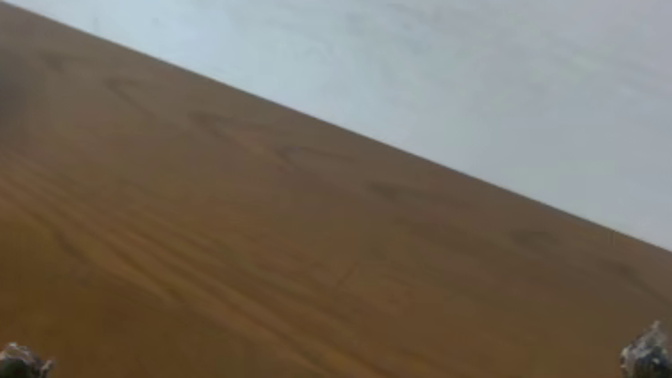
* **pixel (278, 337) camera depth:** 34.7 centimeters
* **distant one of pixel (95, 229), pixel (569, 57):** pixel (569, 57)
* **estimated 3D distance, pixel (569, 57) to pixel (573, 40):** 1.6 centimeters
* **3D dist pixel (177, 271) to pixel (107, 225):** 6.8 centimeters
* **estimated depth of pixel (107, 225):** 40.2 centimeters
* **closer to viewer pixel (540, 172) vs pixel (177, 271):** pixel (177, 271)
